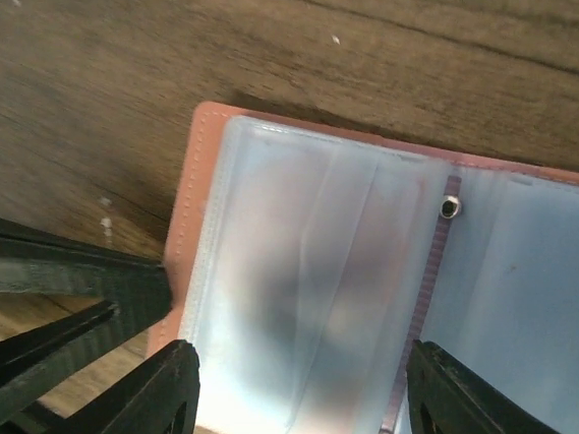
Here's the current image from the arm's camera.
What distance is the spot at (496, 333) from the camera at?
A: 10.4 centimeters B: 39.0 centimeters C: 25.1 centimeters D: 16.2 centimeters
A: 10.4 centimeters
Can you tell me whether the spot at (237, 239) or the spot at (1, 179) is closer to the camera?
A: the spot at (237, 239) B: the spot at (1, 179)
A: the spot at (237, 239)
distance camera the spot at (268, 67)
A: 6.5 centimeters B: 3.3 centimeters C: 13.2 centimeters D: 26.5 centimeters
C: 13.2 centimeters
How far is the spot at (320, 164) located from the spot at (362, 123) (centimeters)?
2.2 centimeters
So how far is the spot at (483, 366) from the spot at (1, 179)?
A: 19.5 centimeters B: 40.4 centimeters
A: 19.5 centimeters
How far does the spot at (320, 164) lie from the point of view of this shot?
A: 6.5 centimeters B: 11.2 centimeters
B: 11.2 centimeters
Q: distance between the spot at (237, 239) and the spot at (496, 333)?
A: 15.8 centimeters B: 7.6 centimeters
B: 7.6 centimeters
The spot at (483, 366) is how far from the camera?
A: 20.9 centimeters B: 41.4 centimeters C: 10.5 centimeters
C: 10.5 centimeters
